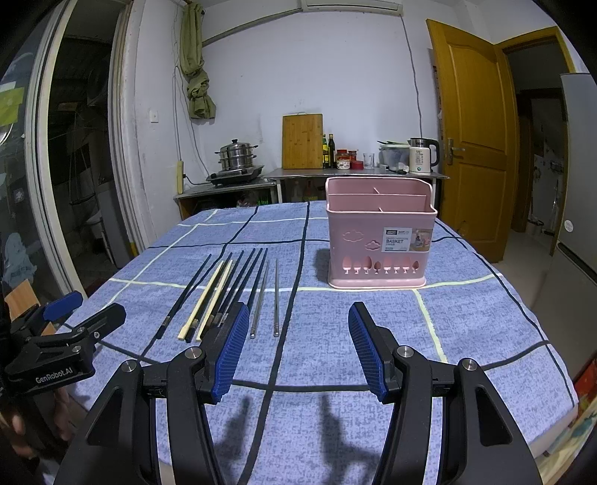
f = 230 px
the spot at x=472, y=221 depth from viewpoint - 135.5cm
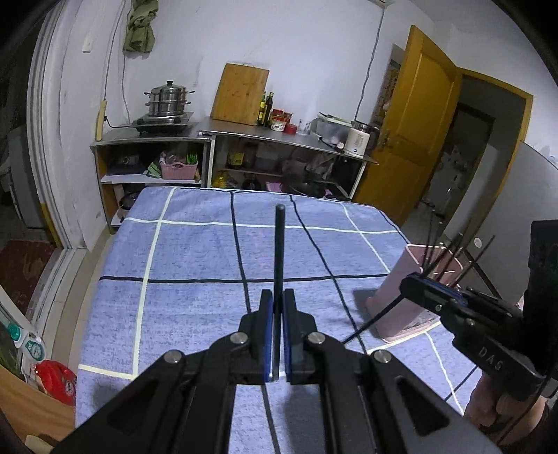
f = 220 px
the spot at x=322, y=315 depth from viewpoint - 32.2cm
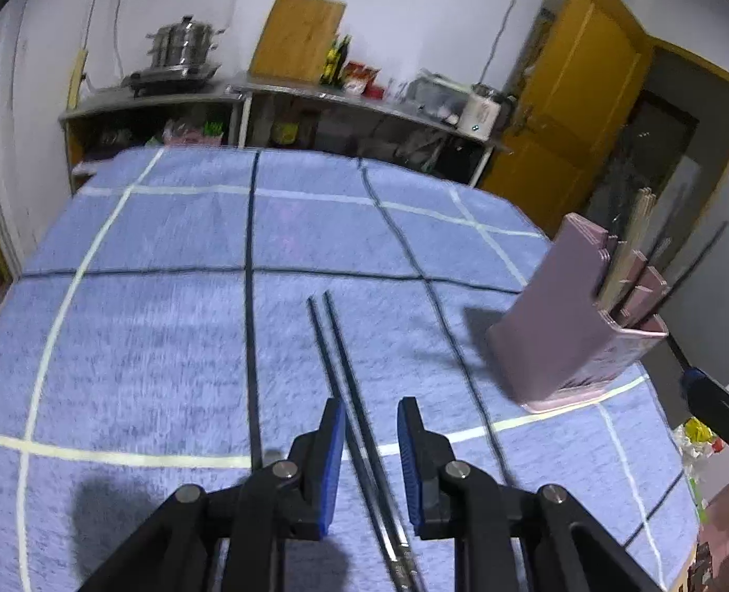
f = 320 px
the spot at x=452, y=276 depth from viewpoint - 33.6cm
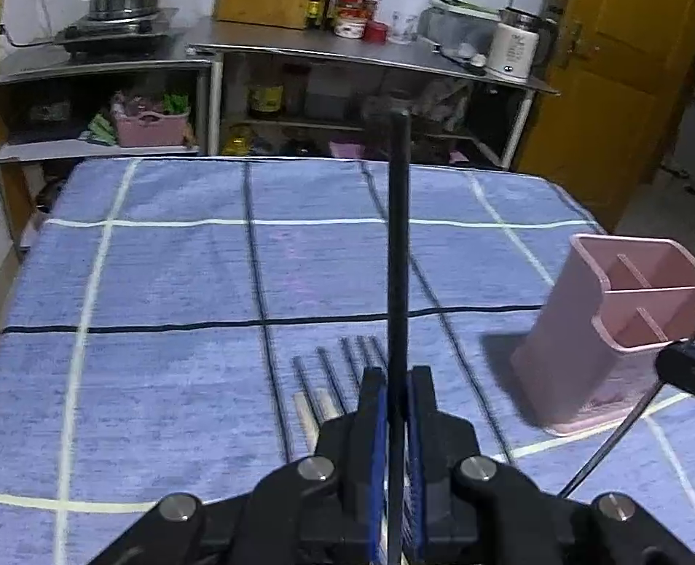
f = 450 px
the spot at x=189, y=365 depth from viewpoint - 33.4cm
